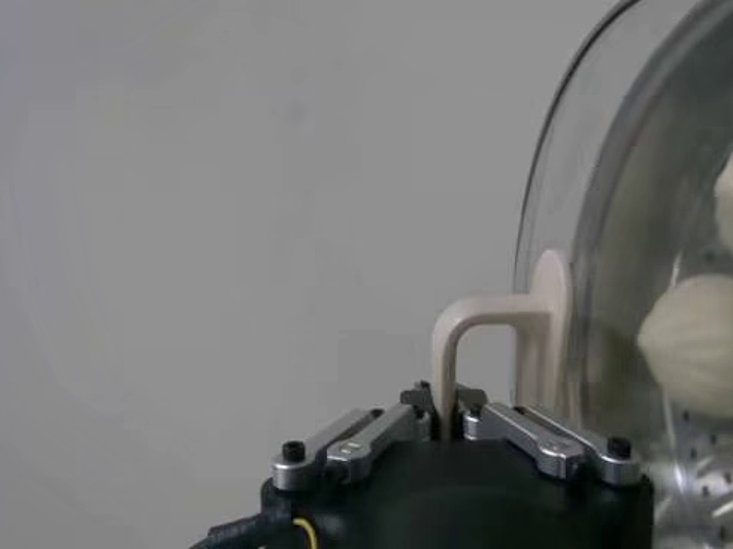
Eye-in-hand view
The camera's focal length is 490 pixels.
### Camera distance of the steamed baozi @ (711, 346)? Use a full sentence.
Seen from the camera, the steamed baozi @ (711, 346) lies at a depth of 22.8 centimetres.

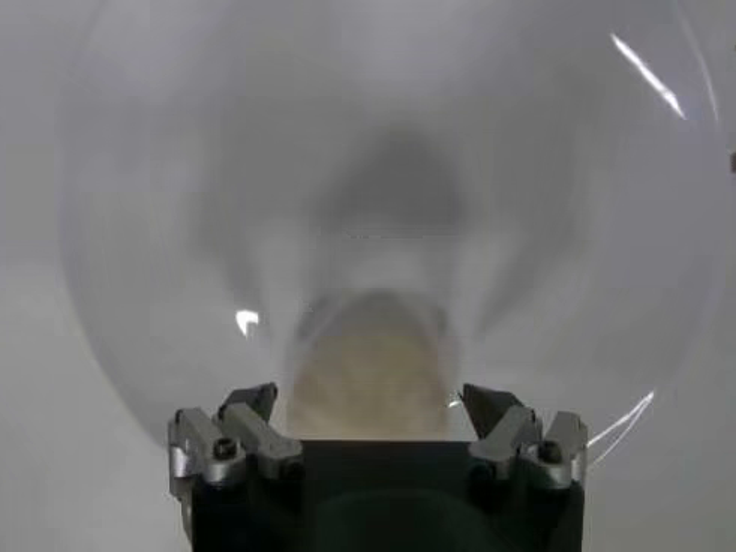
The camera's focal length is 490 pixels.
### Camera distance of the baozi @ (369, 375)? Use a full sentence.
Seen from the camera, the baozi @ (369, 375) lies at a depth of 25.8 centimetres.

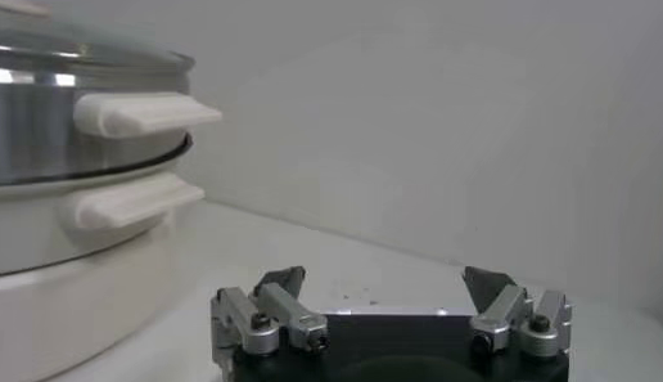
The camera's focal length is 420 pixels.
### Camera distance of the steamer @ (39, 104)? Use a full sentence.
Seen from the camera, the steamer @ (39, 104) lies at a depth of 23.9 centimetres.

